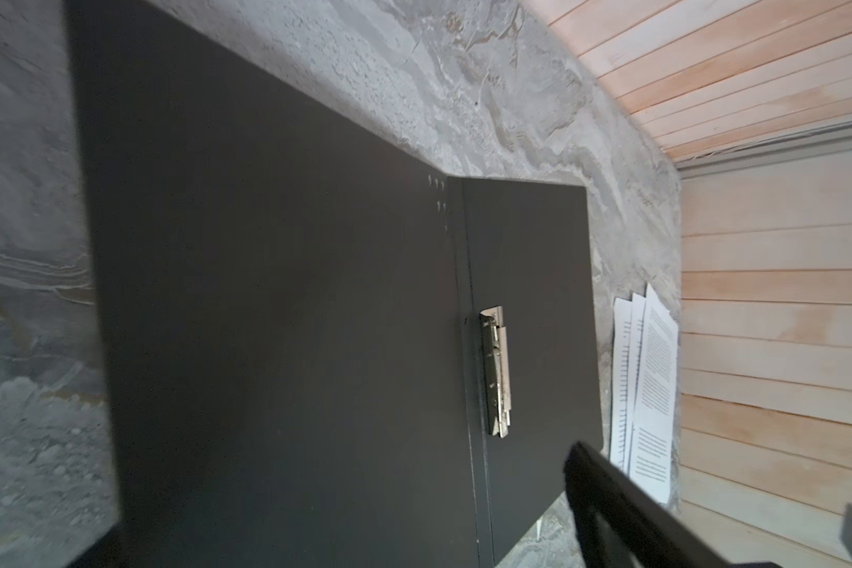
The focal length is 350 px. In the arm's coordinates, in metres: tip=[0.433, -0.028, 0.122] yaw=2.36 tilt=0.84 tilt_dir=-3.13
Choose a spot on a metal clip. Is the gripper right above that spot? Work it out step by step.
Metal clip: pixel (491, 317)
Spot straight below the gripper: (257, 388)
Gap right in the picture ≈ 0.190 m
Gap up in the picture ≈ 0.027 m
Picture right, in the arm's axes = (cos(yaw), sin(yaw)) = (cos(2.36), sin(2.36)) = (-0.710, 0.704)
Picture up, in the arm's axes = (-sin(yaw), cos(yaw)) = (-0.704, -0.710)
Move = gap right × picture right + gap up × picture up = 0.190 × (-0.710, 0.704) + 0.027 × (-0.704, -0.710) = (-0.154, 0.115) m
Goal = tip + move = (0.433, -0.028) + (-0.154, 0.115) = (0.279, 0.087) m
Distance to move = √((-0.154)² + 0.115²) = 0.192 m
Lined up (within 0.02 m)? 0.192 ≥ 0.02, so no
